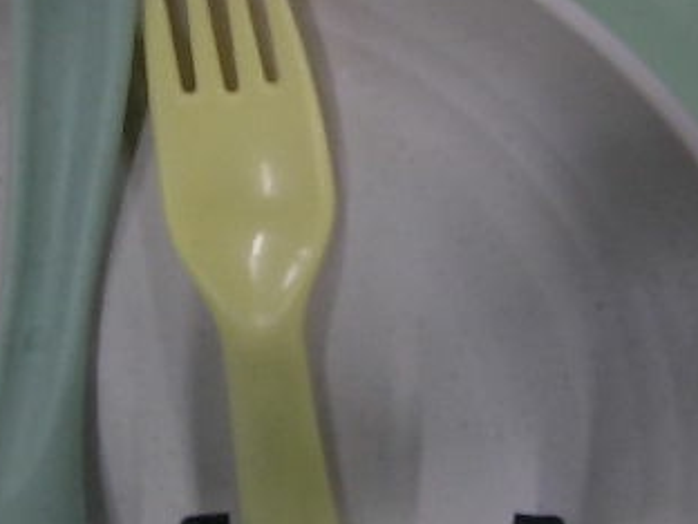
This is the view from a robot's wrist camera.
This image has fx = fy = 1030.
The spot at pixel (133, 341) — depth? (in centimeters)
16.3 cm
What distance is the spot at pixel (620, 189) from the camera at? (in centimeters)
15.5 cm
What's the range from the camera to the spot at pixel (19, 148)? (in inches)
5.8 in
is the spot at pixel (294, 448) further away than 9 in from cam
nope
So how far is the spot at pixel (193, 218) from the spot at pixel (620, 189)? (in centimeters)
6.3 cm
